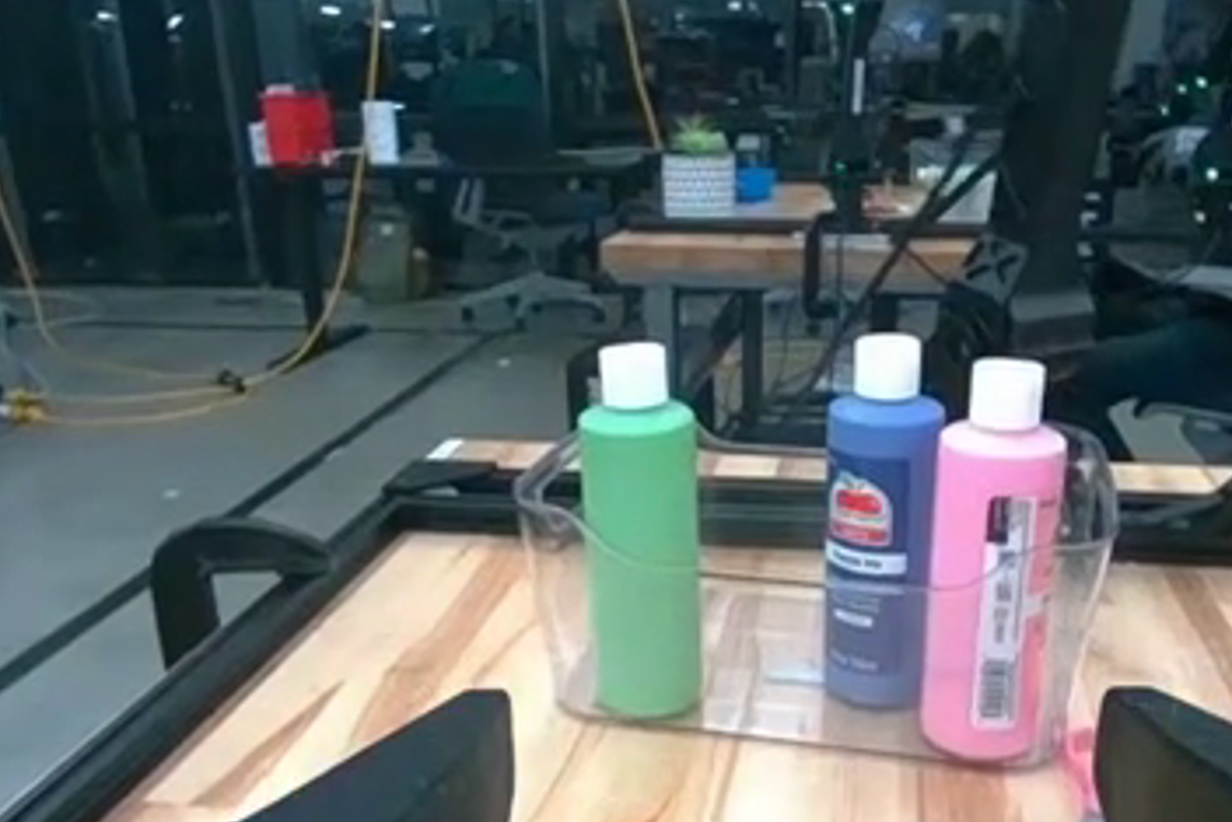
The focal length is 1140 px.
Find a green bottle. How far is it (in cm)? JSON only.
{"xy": [638, 428], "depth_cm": 45.8}
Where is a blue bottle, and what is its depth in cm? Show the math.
Location: (890, 421)
Endpoints: (860, 703), (894, 334)
Span in pixels = sqrt((894 - 860)^2 + (703 - 334)^2) = 371 px
True span ≈ 15.6 cm
Depth = focal length * true span / span in pixels = 1140 * 15.6 / 371 = 47.9 cm
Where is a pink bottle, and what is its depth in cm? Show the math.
Location: (999, 494)
Endpoints: (972, 760), (1012, 360)
Span in pixels = sqrt((1012 - 972)^2 + (760 - 360)^2) = 402 px
True span ≈ 16.8 cm
Depth = focal length * true span / span in pixels = 1140 * 16.8 / 402 = 47.6 cm
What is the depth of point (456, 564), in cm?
68.0
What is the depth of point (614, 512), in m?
0.475
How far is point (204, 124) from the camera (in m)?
4.603
